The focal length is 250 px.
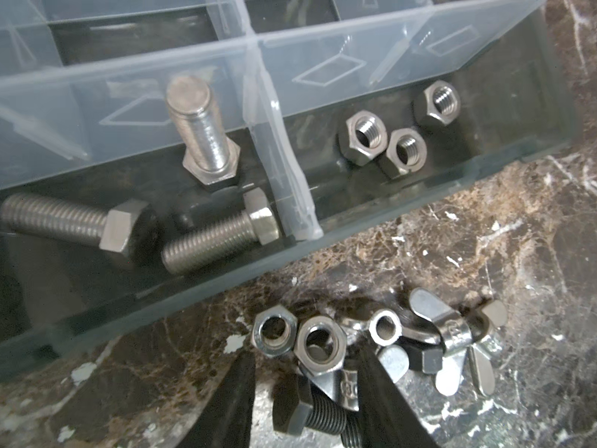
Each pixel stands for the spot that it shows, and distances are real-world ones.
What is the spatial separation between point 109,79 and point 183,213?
62 mm

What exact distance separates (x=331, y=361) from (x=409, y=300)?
0.056 meters

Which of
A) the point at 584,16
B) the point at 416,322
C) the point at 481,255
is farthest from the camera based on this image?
the point at 584,16

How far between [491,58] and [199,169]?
17.5cm

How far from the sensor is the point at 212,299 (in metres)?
0.126

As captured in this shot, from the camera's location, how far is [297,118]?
142 mm

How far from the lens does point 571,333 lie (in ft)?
0.564

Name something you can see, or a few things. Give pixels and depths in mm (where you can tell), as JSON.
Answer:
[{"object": "dark screw", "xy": [310, 419], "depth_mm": 115}, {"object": "box", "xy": [105, 310]}]

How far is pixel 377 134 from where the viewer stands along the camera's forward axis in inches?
5.46

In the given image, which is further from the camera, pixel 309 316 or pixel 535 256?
pixel 535 256

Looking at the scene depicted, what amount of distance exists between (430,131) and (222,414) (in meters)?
0.173

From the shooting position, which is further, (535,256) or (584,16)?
(584,16)

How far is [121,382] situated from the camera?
11.5 centimetres

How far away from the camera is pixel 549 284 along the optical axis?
171 mm

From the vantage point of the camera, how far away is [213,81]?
0.085m

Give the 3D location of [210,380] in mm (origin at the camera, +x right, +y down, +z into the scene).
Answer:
(-42, 70, 122)

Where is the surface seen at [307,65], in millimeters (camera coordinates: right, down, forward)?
(4, -58, 98)

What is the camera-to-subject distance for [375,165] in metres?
0.149
